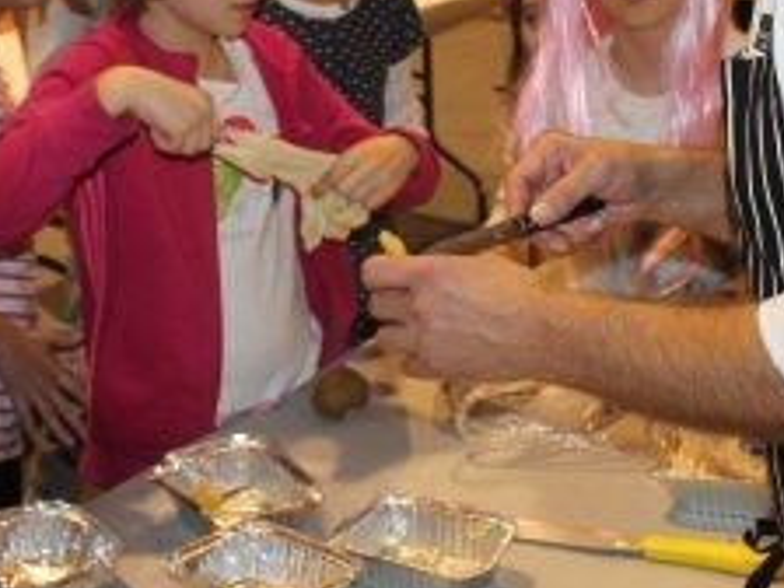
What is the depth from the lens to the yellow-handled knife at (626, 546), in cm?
198.7
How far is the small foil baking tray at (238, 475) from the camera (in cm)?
218.6
